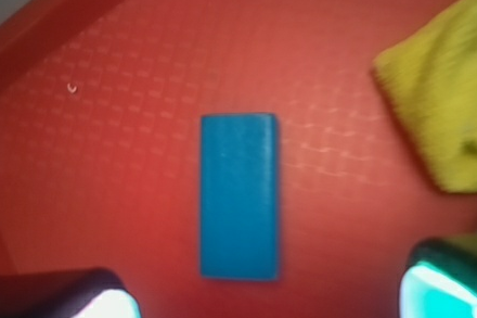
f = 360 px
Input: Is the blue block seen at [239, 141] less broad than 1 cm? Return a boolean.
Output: False
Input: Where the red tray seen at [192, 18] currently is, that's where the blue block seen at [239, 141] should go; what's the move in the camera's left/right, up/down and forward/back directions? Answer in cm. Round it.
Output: 2 cm to the left, 6 cm up, 2 cm forward.
